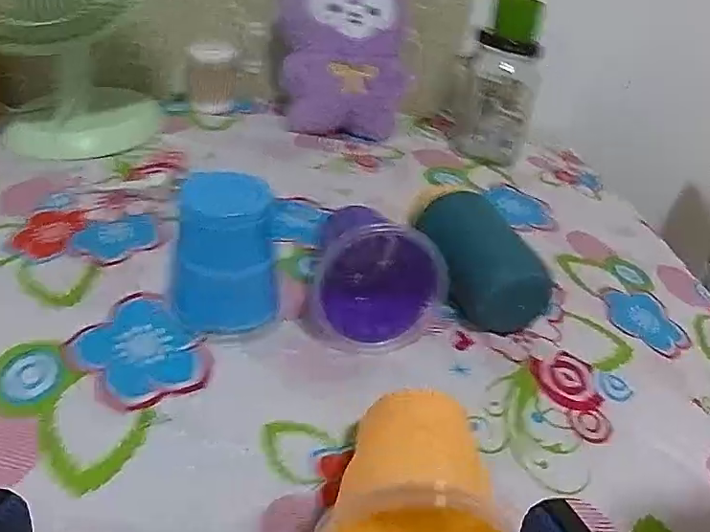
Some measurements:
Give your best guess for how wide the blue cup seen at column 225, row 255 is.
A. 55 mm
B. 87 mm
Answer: A
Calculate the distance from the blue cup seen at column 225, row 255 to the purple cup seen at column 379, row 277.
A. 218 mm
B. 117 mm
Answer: B
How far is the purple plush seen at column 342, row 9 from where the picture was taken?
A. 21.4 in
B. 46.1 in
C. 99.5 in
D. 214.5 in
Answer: A
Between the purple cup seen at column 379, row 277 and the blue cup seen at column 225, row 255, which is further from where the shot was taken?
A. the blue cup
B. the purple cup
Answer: B
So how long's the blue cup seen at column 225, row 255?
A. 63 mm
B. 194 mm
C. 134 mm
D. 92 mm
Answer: D
